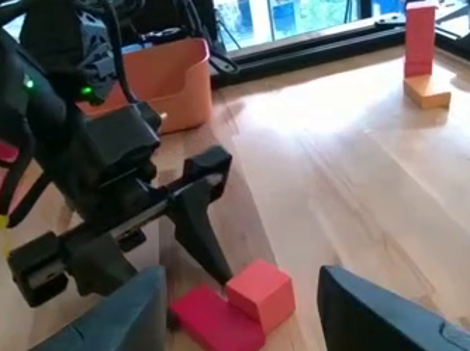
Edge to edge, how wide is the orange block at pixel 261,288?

about 1.6 inches

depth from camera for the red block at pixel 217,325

about 11.0 inches

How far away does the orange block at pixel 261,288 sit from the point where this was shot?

about 11.0 inches

